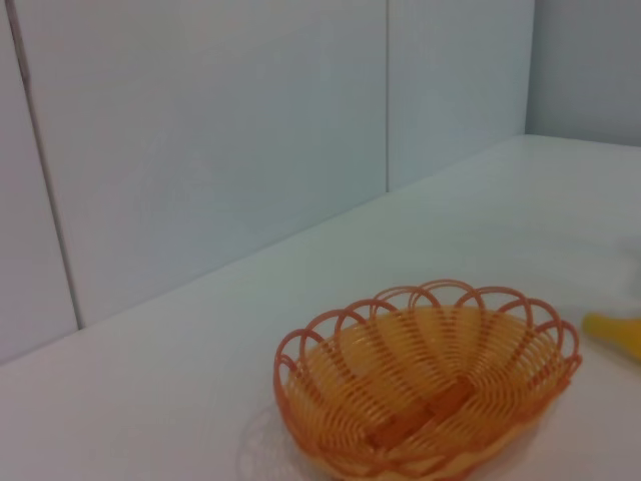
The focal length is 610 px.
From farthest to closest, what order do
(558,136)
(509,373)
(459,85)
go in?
(558,136) → (459,85) → (509,373)

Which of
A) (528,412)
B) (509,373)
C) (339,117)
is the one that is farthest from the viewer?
(339,117)

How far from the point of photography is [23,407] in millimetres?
369

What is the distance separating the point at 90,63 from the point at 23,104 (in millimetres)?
52

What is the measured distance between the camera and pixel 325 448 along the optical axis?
288 mm

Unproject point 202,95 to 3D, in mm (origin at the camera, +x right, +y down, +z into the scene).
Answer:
(-86, -114, 474)

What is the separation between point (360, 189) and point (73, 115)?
0.331 metres

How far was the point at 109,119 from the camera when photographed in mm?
422

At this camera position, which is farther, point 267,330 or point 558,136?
point 558,136

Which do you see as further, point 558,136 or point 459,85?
point 558,136

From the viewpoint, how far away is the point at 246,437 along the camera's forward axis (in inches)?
13.13

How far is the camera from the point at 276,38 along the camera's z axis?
51.7 cm

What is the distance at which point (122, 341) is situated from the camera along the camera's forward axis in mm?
432

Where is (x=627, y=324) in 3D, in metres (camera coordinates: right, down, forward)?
(0.200, 0.052, 0.394)

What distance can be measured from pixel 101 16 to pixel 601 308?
39.8 centimetres

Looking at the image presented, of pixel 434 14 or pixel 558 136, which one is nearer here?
pixel 434 14

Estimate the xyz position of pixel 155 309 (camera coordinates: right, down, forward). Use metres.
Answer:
(-0.122, 0.051, 0.473)

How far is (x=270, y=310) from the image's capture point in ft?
1.516

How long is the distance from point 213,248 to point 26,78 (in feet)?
0.658

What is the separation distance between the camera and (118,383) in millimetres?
386

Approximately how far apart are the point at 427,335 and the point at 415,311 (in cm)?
1.6

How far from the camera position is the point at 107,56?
1.345 ft

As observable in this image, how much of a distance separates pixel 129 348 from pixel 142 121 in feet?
0.528
